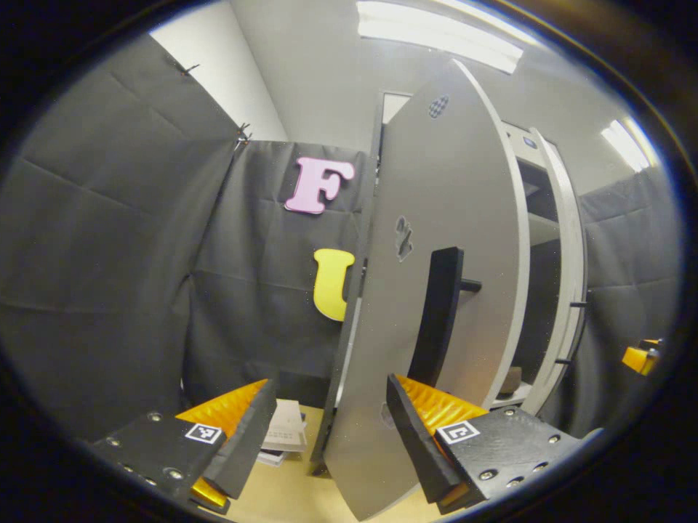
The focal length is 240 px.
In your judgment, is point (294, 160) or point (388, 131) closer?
point (388, 131)

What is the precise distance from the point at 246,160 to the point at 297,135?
1.95 meters

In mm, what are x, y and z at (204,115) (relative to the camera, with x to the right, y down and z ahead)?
(-662, -805, 739)

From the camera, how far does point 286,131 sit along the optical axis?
245.9 cm

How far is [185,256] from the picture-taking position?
821 millimetres

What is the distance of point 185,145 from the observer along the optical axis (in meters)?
0.69

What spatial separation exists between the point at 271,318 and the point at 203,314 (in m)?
0.31

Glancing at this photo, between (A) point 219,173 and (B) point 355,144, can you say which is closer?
(A) point 219,173

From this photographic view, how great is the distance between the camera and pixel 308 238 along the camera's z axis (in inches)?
41.34

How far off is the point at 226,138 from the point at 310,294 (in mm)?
1052

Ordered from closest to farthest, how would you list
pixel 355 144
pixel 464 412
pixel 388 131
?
pixel 464 412 < pixel 388 131 < pixel 355 144

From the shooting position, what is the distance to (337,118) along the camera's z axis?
2.20m

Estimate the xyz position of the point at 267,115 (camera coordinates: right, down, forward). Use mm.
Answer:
(-778, -1711, 1825)

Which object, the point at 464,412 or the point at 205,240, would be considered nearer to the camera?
the point at 464,412

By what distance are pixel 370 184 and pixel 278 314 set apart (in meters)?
0.76

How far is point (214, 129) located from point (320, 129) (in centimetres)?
196.3

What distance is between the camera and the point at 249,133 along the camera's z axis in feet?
3.90

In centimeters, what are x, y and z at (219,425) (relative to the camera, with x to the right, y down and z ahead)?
(-5.8, 8.8, 7.0)

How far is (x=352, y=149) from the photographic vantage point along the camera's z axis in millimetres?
1194

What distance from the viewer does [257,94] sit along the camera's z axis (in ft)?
4.97

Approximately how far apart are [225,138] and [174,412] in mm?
1610

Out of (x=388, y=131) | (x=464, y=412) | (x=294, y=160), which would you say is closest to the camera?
(x=464, y=412)

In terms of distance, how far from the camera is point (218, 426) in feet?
0.23
